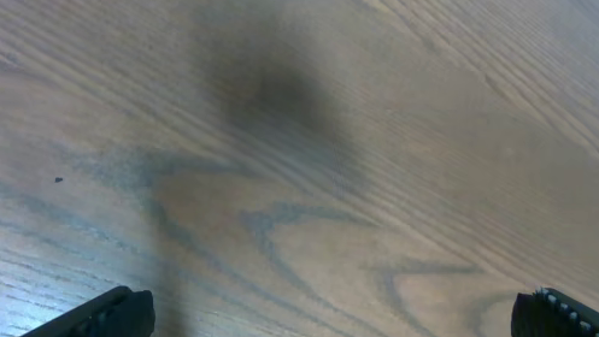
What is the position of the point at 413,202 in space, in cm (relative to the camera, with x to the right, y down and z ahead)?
(9.9, 3.0, 33.0)

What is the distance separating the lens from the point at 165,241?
10.32 inches

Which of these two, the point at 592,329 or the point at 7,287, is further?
the point at 7,287

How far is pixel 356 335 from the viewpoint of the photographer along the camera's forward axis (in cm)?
29.1

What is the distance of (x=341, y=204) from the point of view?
308 mm

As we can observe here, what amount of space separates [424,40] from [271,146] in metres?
0.191

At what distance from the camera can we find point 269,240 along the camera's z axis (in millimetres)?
284

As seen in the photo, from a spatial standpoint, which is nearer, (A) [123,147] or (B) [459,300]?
(A) [123,147]

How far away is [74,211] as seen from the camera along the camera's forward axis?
0.249 metres

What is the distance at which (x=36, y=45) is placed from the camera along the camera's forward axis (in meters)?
0.260

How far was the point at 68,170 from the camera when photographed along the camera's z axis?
253 mm

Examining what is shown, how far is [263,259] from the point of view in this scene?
280mm

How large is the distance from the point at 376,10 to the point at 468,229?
8.58 inches

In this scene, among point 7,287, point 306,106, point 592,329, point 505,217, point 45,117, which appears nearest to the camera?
point 592,329

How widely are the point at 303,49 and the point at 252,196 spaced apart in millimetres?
128

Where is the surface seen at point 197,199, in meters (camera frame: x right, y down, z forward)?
(-0.069, 0.021, 0.274)

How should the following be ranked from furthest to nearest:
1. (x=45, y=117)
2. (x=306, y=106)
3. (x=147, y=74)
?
(x=306, y=106), (x=147, y=74), (x=45, y=117)

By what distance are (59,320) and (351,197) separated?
0.816 feet

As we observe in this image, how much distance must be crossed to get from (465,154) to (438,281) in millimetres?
122

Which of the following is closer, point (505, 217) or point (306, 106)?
point (306, 106)

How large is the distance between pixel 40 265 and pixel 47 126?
8.3 centimetres

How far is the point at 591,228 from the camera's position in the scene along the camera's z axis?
0.400m

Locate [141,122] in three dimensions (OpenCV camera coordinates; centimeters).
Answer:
(-10.4, -3.1, 27.2)
